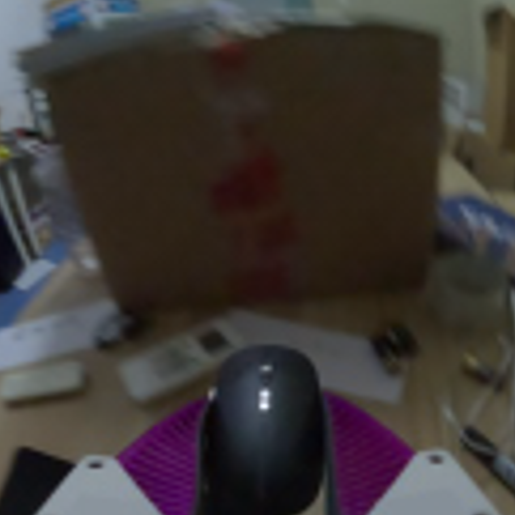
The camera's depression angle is 32°.
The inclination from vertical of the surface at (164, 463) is 60°.
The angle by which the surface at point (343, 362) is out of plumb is 89°.
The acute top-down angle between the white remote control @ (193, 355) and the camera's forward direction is 63°.
